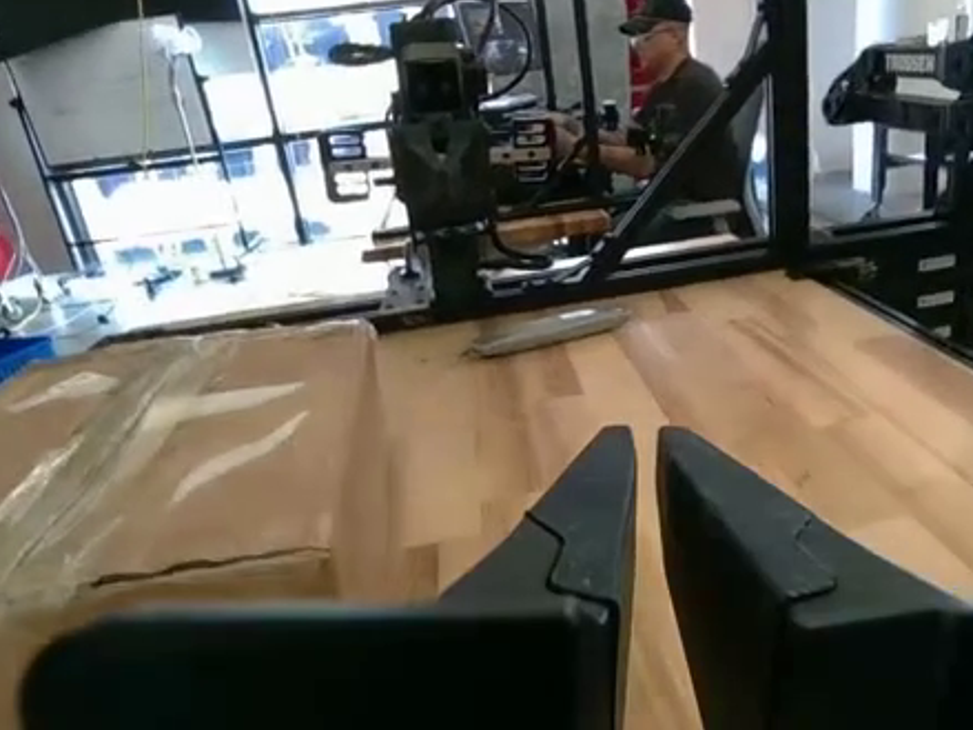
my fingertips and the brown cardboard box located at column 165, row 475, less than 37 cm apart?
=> yes
